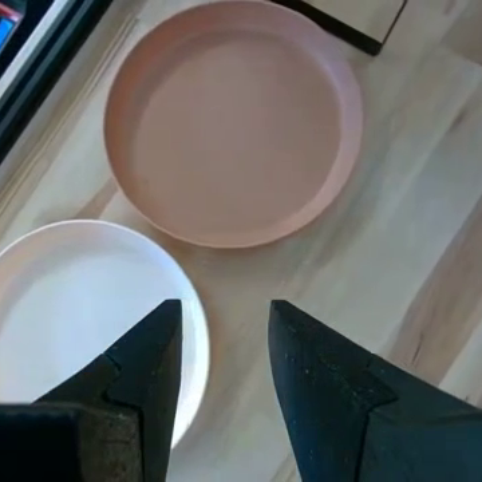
I'm aiming for the pale cream plate @ (62, 315): left or right from here?
a) left
b) right
a
How far to go forward till I'm level with the pale cream plate @ (62, 315)?
a) 0.133 m
b) 0.292 m
c) 0.197 m
d) 0.434 m
c
